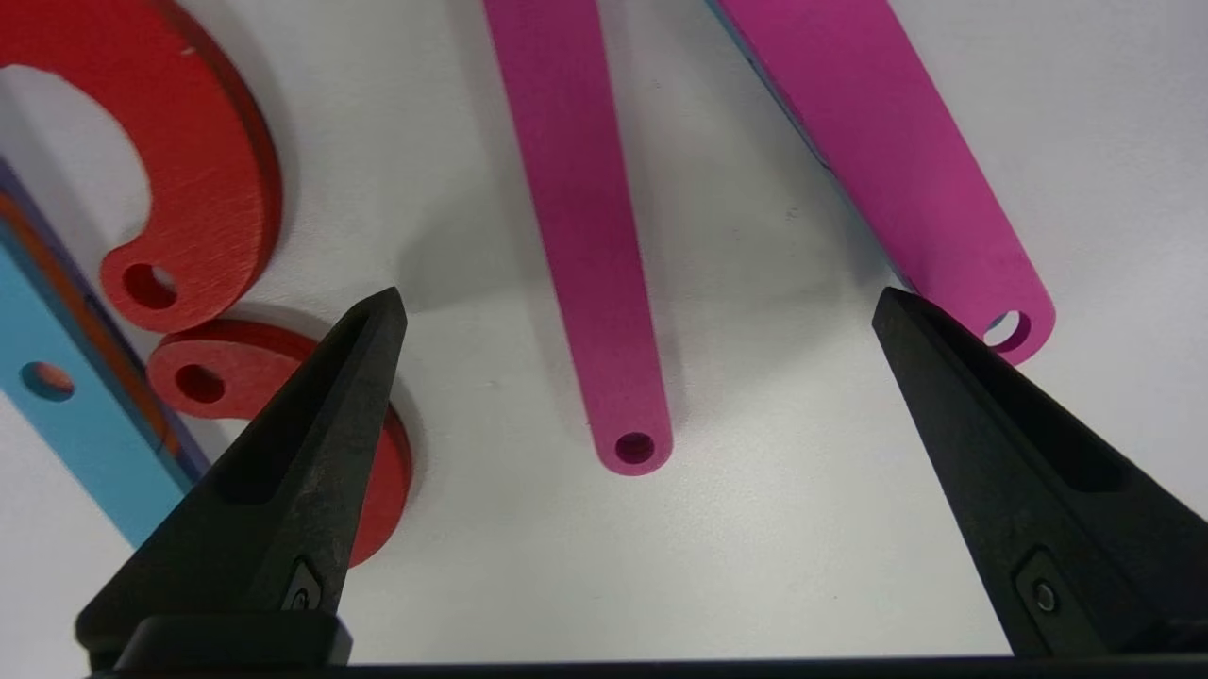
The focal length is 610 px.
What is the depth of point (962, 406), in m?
0.091
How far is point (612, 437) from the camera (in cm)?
13.9
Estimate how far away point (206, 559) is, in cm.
6.7
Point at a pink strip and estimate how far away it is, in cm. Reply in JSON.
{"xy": [547, 31], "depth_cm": 10.1}
